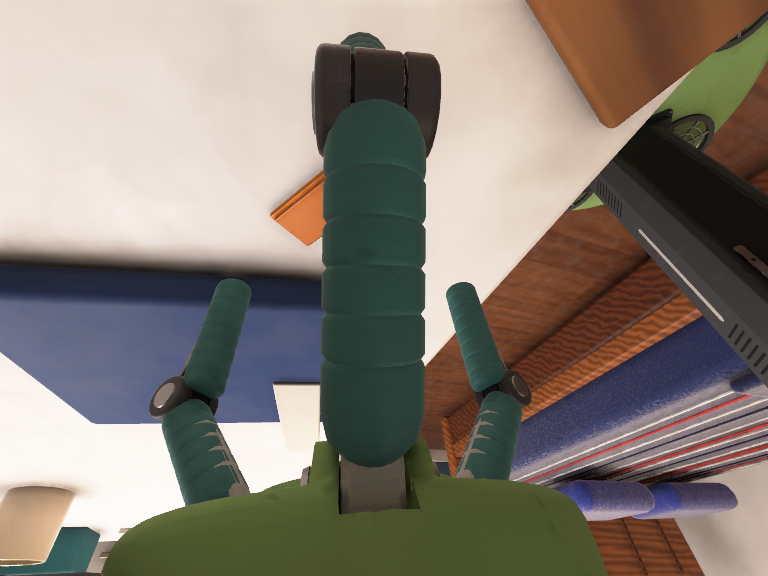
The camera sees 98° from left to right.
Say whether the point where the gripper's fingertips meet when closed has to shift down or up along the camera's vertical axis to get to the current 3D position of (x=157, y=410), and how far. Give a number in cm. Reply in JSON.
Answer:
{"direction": "down", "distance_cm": 5.8}

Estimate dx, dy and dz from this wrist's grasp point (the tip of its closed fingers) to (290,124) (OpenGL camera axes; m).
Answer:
(-0.032, 0.057, -0.027)

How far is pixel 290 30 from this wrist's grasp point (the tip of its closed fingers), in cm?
8.5

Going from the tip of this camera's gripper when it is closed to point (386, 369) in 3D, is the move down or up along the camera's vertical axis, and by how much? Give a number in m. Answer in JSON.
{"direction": "down", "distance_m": 0.029}

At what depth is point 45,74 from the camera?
5.33 inches

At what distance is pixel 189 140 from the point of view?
0.158m

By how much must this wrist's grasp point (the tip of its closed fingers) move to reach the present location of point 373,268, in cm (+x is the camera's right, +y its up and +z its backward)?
(1.0, -1.7, 9.0)

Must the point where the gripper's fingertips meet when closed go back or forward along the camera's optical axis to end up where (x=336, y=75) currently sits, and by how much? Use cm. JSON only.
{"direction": "back", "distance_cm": 8.9}

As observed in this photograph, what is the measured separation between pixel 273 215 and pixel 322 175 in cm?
3.8

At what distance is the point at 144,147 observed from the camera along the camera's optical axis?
159 mm

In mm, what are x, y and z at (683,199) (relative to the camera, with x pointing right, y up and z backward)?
(484, 143, -538)

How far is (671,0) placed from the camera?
12.2 cm

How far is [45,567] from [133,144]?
1129mm

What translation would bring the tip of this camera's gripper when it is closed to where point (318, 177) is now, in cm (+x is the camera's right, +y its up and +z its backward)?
(-2.2, 3.8, -4.4)

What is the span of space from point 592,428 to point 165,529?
1.681m

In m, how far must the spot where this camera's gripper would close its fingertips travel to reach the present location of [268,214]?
0.086

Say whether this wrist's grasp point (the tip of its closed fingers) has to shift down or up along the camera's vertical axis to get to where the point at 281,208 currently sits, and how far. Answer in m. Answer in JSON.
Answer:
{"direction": "up", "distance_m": 0.025}

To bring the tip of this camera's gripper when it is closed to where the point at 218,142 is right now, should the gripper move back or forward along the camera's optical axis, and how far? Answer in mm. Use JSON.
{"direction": "forward", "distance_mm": 31}

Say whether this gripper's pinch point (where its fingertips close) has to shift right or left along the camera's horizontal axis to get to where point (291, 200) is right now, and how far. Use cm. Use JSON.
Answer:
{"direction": "left", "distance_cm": 3.9}

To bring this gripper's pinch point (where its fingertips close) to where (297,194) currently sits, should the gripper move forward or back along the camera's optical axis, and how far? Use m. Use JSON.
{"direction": "forward", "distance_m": 0.050}
